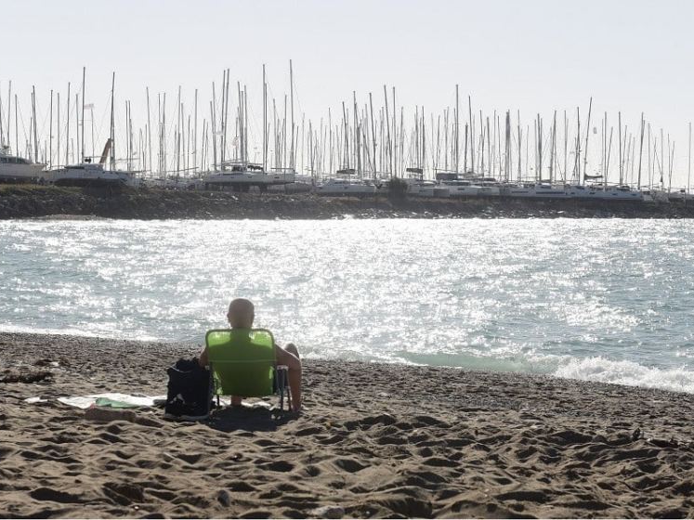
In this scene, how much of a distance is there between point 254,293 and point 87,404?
23242mm

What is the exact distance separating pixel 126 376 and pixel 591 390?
248 inches

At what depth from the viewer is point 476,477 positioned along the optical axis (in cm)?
613

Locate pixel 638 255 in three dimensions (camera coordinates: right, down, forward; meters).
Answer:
(15.50, -0.22, 51.58)

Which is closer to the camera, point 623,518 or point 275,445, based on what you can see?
point 623,518

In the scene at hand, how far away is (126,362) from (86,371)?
1988 millimetres

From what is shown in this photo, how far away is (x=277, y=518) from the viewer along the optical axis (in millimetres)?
5082

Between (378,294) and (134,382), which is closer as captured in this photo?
(134,382)

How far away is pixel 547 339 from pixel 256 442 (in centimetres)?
1552

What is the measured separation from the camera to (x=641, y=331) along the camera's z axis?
23439 mm

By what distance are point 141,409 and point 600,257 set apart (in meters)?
45.2

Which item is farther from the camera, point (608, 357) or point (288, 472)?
point (608, 357)

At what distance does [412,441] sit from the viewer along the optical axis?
7252 mm

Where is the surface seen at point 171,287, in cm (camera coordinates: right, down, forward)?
(-589, 92, 3237)

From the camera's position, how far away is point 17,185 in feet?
246

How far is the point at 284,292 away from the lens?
105 feet

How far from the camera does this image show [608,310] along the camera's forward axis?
91.6 ft

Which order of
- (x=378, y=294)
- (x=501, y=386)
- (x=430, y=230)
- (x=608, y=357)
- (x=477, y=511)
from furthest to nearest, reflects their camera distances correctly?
(x=430, y=230) → (x=378, y=294) → (x=608, y=357) → (x=501, y=386) → (x=477, y=511)

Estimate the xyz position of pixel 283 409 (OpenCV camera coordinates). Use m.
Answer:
(-0.55, 1.31, 8.49)

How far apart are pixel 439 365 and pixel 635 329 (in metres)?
8.35

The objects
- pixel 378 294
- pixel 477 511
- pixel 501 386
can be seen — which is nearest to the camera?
pixel 477 511

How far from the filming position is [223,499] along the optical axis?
5.32 m

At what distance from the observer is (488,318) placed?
84.8 feet
